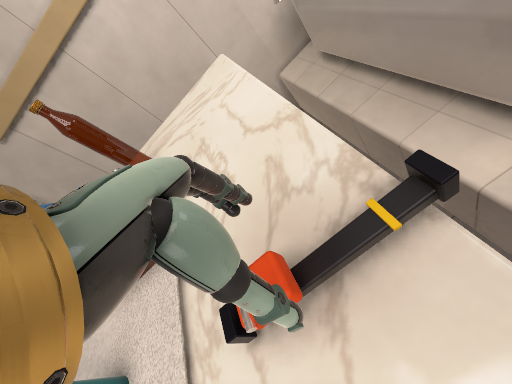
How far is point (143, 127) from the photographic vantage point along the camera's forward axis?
1.618 m

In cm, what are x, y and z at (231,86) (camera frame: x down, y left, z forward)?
(-29.0, 6.7, 60.8)

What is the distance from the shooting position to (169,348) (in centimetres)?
31.0

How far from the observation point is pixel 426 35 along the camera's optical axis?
2.305 ft

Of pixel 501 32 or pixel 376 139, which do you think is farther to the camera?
pixel 376 139

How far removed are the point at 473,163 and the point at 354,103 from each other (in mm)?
572

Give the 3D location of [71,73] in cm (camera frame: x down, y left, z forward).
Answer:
(-69.7, 108.5, 130.1)

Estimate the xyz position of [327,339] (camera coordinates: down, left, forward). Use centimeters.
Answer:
(13.7, -6.6, 20.6)

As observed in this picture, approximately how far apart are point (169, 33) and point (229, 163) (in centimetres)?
135.8

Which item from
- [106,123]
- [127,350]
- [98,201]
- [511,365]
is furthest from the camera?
[106,123]

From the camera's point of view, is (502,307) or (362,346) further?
(362,346)

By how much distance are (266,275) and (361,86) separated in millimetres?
1223

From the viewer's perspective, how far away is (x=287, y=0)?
56.73 inches

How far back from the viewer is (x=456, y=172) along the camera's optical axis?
16.5 centimetres

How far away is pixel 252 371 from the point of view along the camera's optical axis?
0.773 ft

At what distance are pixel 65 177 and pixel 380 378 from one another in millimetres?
2130

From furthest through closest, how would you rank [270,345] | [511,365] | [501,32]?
[501,32] → [270,345] → [511,365]

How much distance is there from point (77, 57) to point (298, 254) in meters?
1.696

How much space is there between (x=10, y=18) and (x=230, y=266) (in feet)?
5.938

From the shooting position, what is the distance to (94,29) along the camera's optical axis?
1221 millimetres

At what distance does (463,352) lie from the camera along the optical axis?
0.499ft

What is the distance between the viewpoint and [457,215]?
928mm
